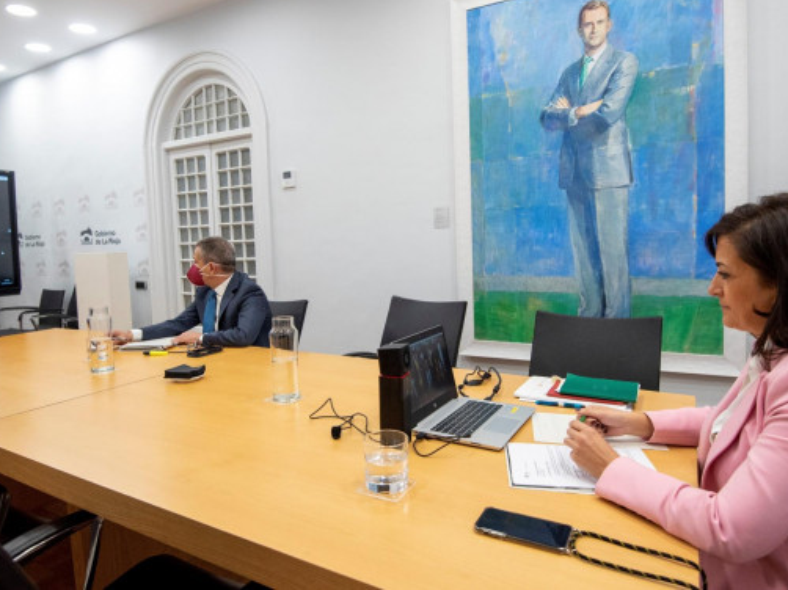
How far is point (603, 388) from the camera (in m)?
1.748
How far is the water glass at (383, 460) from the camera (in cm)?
115.6
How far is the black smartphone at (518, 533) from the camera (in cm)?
97.8
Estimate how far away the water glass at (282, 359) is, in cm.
189.5
